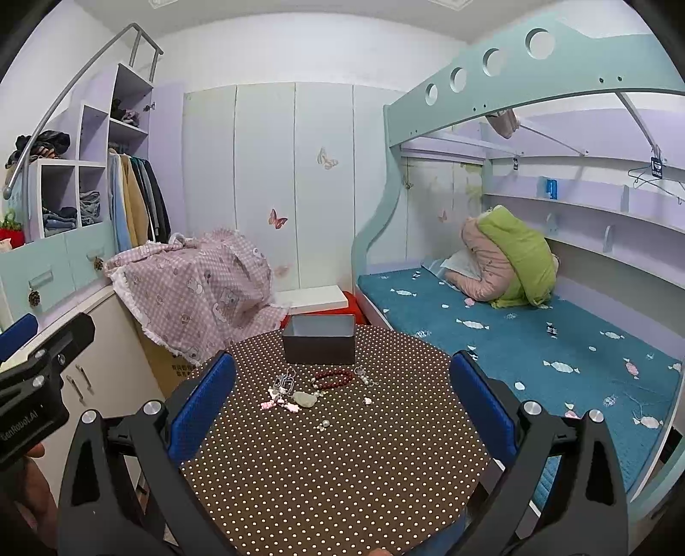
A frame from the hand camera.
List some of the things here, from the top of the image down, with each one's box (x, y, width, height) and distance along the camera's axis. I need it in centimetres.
tan hanging jacket: [120, 155, 29, 92]; 101.1 cm
green pillow: [477, 206, 79, 102]; 120.0 cm
pink pillow: [444, 218, 71, 84]; 126.1 cm
pink checkered blanket: [104, 230, 183, 135]; 93.4 cm
dark gray box: [282, 315, 73, 50]; 49.7 cm
red bead bracelet: [313, 369, 42, 21]; 47.4 cm

